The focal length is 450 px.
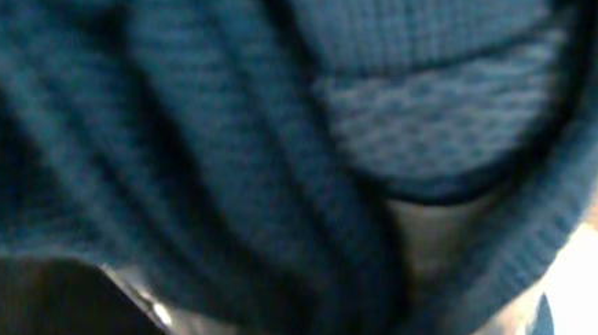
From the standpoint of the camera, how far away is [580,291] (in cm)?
20.3

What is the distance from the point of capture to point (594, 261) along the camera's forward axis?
199 mm

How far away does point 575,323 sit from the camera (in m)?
0.207

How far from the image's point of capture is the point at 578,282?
0.660 ft

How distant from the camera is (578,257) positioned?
0.198 m

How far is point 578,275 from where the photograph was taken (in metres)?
0.200
